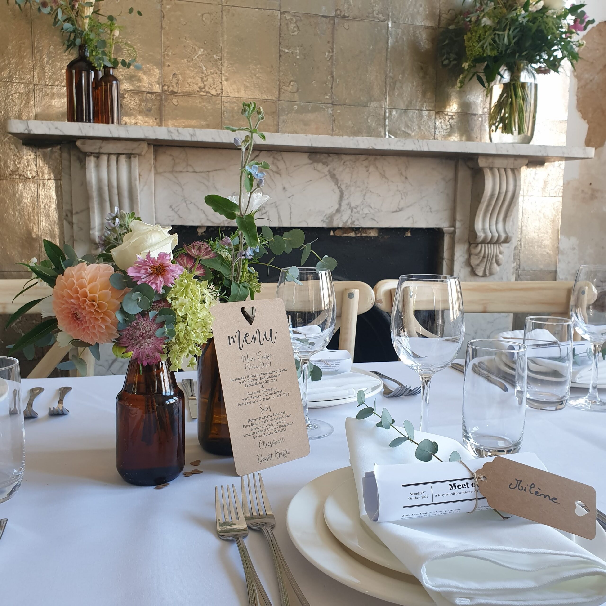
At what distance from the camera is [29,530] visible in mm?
485

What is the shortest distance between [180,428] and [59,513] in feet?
0.45

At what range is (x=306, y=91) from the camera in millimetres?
2408

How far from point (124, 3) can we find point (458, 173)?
63.3 inches

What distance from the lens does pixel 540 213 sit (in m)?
2.78

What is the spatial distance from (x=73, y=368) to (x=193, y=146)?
6.27 ft

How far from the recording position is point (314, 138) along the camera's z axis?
7.31 ft

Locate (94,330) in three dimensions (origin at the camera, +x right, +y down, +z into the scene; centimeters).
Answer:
(-19, 3, 51)

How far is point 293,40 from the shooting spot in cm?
238

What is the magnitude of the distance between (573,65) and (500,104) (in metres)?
0.33

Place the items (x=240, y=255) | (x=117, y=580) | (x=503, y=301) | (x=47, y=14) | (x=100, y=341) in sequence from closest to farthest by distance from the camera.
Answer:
(x=117, y=580)
(x=100, y=341)
(x=240, y=255)
(x=503, y=301)
(x=47, y=14)

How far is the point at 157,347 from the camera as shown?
538 mm

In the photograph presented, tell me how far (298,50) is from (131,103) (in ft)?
2.44

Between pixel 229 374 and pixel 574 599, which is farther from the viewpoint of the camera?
pixel 229 374

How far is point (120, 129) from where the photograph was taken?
81.0 inches

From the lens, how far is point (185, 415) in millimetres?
810

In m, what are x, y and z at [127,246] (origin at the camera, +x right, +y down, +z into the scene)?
(-0.17, -0.05, 0.52)

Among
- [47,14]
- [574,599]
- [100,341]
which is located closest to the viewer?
[574,599]

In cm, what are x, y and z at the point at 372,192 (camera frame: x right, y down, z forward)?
(32, -50, 253)

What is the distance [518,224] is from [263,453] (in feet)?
8.09

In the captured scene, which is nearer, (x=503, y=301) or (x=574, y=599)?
(x=574, y=599)

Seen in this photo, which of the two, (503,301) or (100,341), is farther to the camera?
(503,301)

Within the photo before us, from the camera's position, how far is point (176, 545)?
0.46m
